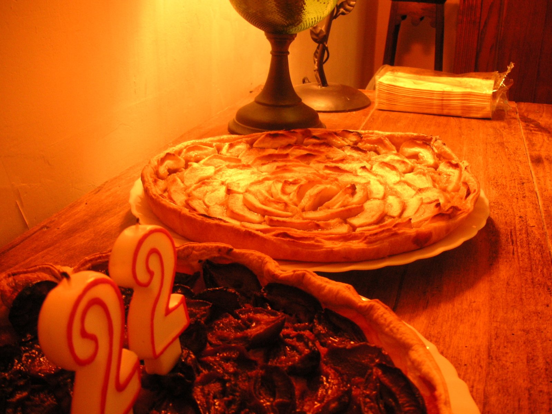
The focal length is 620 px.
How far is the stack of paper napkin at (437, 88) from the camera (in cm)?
90.6
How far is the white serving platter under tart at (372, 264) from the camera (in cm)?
51.3
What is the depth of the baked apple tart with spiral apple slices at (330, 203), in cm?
58.2
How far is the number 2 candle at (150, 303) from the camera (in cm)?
30.0
